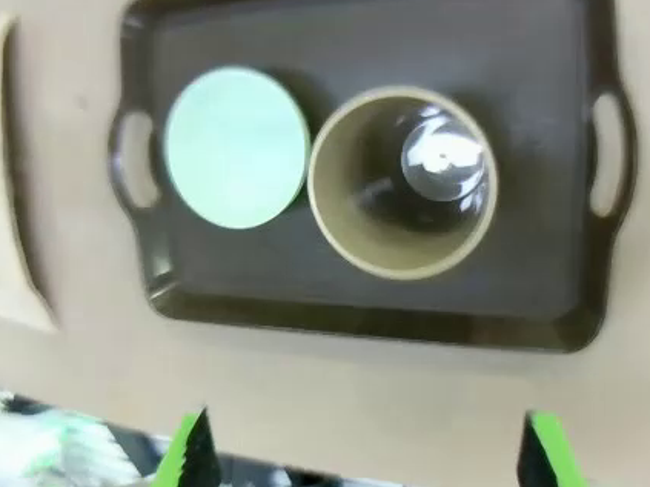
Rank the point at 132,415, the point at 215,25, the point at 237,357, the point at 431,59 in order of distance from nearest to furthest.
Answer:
the point at 431,59
the point at 215,25
the point at 237,357
the point at 132,415

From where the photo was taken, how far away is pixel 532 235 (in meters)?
0.386

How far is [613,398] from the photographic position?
392 mm

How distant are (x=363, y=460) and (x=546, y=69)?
0.367 meters

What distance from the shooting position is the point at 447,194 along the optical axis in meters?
0.396

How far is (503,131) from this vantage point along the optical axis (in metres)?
0.376

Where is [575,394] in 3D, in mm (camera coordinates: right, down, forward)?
(199, 120, 403)

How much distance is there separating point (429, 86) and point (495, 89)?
1.87 inches

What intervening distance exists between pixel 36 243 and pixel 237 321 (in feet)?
0.904

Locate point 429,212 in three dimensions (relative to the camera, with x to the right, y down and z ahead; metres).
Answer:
(0.076, -0.023, 0.403)

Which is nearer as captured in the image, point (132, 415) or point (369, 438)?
point (369, 438)

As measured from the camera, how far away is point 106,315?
1.813 ft

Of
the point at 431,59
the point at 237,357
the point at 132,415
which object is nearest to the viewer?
the point at 431,59

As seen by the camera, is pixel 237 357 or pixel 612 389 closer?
pixel 612 389

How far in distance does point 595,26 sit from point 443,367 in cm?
28.7

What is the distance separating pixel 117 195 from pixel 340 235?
289 millimetres

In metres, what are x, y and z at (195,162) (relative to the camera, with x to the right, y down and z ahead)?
(-0.099, -0.062, 0.415)

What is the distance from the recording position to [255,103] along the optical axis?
391 mm

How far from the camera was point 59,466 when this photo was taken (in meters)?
0.849

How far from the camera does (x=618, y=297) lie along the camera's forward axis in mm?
375

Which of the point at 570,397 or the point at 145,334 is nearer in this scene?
the point at 570,397

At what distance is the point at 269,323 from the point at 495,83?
25.9 cm

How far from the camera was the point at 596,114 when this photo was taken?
1.148 feet
